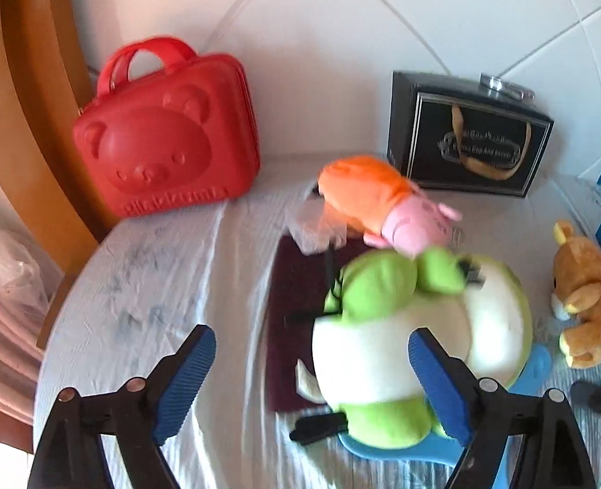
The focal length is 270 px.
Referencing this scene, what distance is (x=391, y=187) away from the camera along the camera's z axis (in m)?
0.307

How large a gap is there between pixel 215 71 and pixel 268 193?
21.5 centimetres

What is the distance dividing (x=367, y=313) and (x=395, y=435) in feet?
0.293

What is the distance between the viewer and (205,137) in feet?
1.070

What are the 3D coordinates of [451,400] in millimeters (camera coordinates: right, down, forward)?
(46, 48, 64)

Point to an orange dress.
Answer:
(381, 208)

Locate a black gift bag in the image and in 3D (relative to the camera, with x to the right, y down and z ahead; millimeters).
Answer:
(469, 137), at (254, -166, 331)

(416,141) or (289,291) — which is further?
(416,141)

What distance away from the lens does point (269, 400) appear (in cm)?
22.3

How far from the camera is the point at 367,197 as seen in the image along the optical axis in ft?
1.026

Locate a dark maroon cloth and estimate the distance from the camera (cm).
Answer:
(293, 309), 28.2 cm

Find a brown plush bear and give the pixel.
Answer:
(588, 296)

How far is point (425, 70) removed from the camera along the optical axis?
0.373 metres

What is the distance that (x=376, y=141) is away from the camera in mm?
490

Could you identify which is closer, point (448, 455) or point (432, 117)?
point (448, 455)

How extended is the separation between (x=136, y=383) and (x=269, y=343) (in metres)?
0.204

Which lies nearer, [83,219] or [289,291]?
[289,291]

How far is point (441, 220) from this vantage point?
0.279 metres

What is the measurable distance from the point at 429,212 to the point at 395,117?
21.6cm

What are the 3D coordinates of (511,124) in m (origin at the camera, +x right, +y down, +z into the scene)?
(0.325, -0.193, 0.296)

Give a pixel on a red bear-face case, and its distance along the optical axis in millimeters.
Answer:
[165,133], 304 millimeters

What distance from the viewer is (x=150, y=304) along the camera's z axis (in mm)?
312
